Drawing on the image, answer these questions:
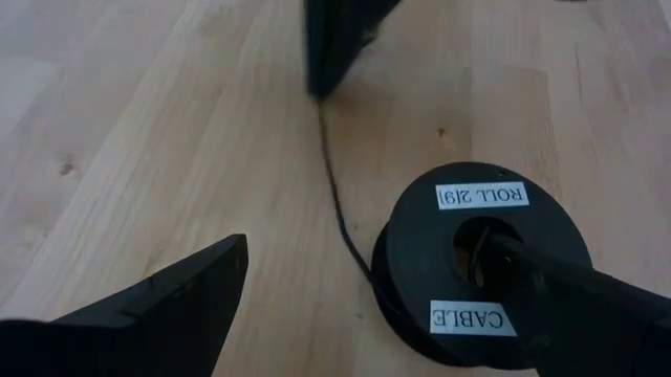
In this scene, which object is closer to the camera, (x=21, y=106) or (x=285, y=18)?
(x=21, y=106)

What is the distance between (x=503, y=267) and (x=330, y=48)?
0.373 ft

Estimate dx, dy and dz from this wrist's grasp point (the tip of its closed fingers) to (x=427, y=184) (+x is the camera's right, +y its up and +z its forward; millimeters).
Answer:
(20, 21, 6)

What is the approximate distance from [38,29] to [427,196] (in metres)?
0.23

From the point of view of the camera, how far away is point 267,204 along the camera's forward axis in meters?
0.14

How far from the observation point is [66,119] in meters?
0.16

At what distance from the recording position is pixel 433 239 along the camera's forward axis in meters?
0.11

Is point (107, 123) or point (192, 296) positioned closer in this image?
point (192, 296)

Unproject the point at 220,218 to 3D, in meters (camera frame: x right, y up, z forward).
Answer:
(-0.049, -0.011, 0.141)

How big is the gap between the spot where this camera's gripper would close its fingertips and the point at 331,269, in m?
0.03

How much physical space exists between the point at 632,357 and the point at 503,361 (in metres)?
0.04

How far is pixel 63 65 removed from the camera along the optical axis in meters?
0.17

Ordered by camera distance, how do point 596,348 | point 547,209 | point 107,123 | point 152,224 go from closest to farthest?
point 596,348 → point 547,209 → point 152,224 → point 107,123

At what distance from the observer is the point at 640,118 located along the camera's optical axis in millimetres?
181

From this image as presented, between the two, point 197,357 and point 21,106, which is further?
point 21,106

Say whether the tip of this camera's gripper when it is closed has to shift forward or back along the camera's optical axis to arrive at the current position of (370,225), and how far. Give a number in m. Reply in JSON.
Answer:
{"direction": "forward", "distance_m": 0.035}

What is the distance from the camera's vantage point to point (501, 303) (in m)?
0.10

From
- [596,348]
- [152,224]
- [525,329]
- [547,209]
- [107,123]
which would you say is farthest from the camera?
[107,123]

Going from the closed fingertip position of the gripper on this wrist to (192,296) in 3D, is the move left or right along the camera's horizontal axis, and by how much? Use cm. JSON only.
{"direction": "left", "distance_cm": 4.1}

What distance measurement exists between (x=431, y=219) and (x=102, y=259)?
12.5 cm

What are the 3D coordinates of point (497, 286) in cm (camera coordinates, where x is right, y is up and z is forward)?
(4.7, -2.8, 10.0)

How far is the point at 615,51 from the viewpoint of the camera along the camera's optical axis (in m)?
0.20

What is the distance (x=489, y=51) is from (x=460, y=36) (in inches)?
0.76

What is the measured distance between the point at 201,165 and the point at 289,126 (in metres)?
0.04

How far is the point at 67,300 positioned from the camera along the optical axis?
4.86 inches

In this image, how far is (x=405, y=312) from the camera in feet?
0.33

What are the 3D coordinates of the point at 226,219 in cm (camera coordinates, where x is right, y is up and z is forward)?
(-4.6, -1.2, 14.1)
